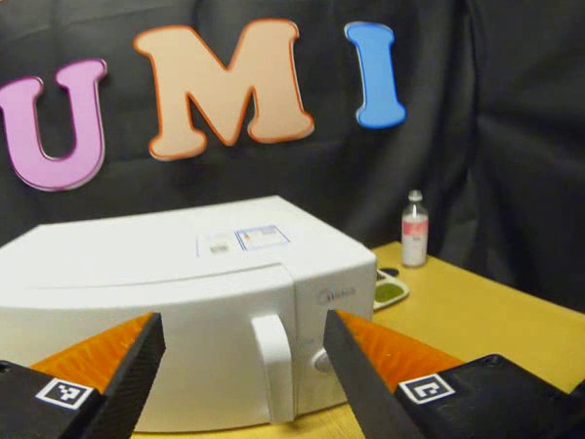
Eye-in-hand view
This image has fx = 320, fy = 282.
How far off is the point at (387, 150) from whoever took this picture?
about 722 mm
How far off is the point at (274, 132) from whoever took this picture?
about 612 mm
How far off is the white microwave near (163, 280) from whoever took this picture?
about 219 mm
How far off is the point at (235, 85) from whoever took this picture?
about 555 mm
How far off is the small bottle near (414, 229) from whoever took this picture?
about 640 mm
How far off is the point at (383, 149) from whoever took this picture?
about 720 mm
